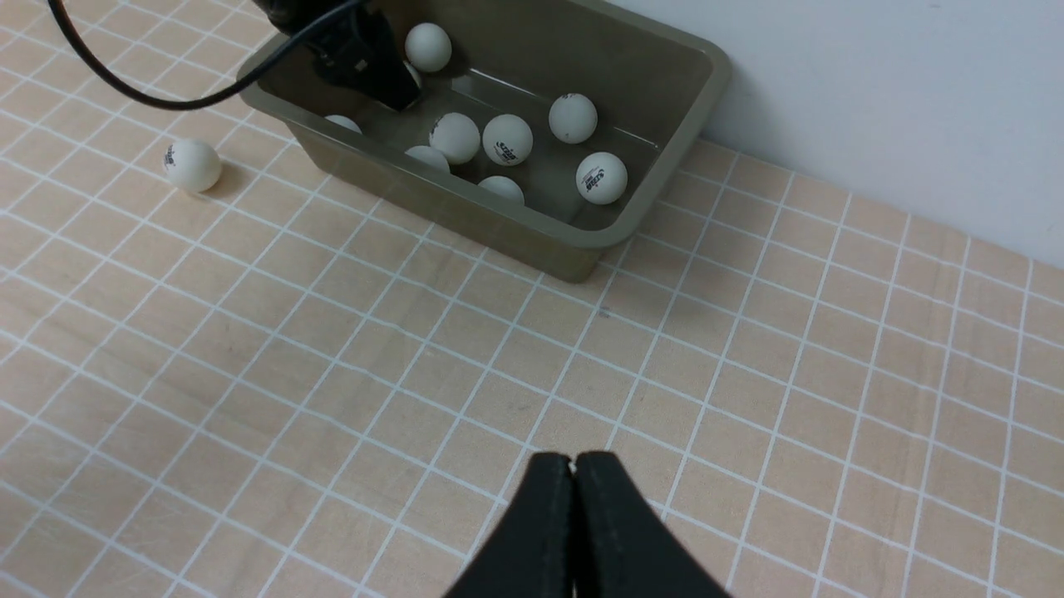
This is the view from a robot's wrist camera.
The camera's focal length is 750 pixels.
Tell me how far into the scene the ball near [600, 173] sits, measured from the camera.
57 centimetres or so.

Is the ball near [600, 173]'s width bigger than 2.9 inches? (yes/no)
No

